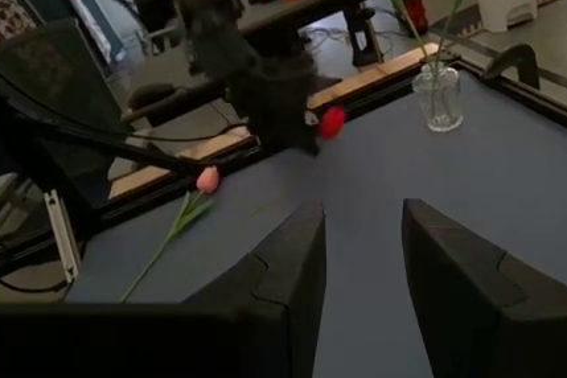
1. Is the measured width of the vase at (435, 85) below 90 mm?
Yes.
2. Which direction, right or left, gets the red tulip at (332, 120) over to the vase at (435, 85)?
Right.
